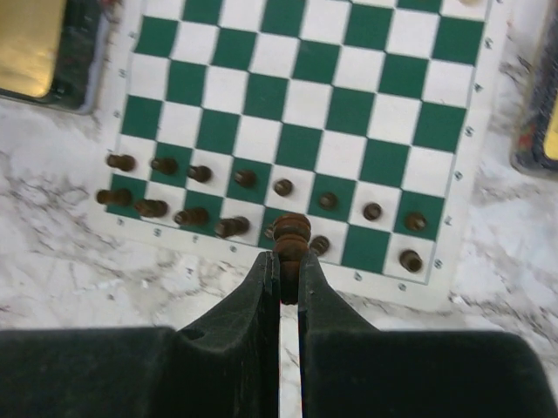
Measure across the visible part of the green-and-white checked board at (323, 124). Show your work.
Physical size ~ 33.6 cm
Edge pixels: (106, 81), (477, 156)
Apparent size = sqrt((477 - 106)**2 + (156 - 81)**2) = 379 px
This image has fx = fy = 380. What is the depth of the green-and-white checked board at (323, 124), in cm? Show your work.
Distance = focal length * physical size / apparent size = 380 * 33.6 / 379 = 33.7 cm
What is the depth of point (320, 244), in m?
0.324
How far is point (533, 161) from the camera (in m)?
0.266
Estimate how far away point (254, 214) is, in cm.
33.3
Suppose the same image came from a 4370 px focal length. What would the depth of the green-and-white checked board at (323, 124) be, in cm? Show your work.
Distance = focal length * physical size / apparent size = 4370 * 33.6 / 379 = 387.4 cm
